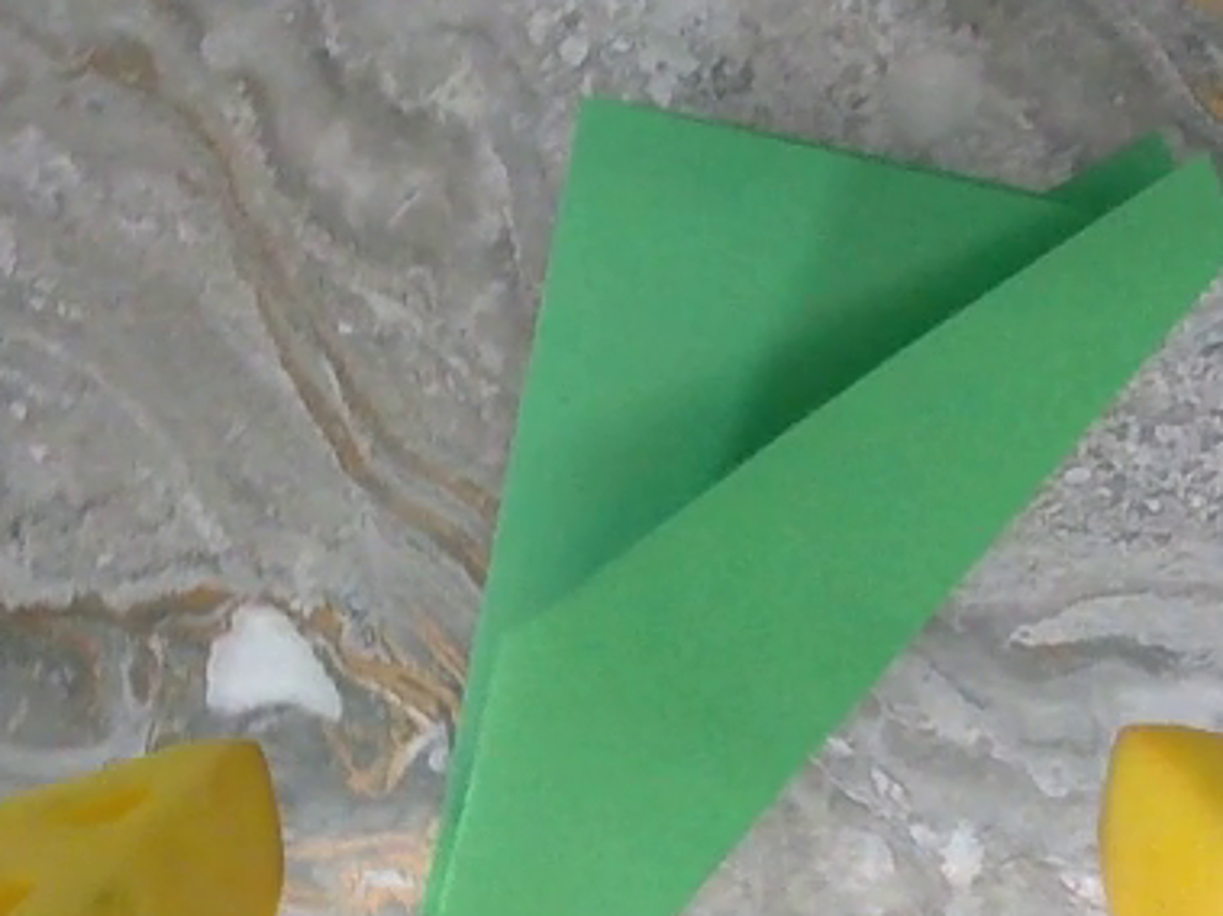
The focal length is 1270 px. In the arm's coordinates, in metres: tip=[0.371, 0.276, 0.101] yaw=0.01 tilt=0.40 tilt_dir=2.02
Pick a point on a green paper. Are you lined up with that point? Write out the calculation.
Green paper: pixel (814, 359)
Where the gripper would land: (776, 573)
Offset right in the image ≈ 0.003 m
Offset up in the image ≈ 0.024 m
Image right, in the arm's axes = (cos(yaw), sin(yaw)) = (cos(0.01), sin(0.01)) = (1.000, 0.010)
Image up, in the arm's axes = (-sin(yaw), cos(yaw)) = (-0.010, 1.000)
Move = offset right × image right + offset up × image up = 0.003 × (1.000, 0.010) + 0.024 × (-0.010, 1.000) = (0.003, 0.024) m
Goal = tip + move = (0.371, 0.276) + (0.003, 0.024) = (0.374, 0.300) m
Length of the move = √(0.003² + 0.024²) = 0.024 m
Lined up (within 0.02 m)? 0.024 ≥ 0.02, so no
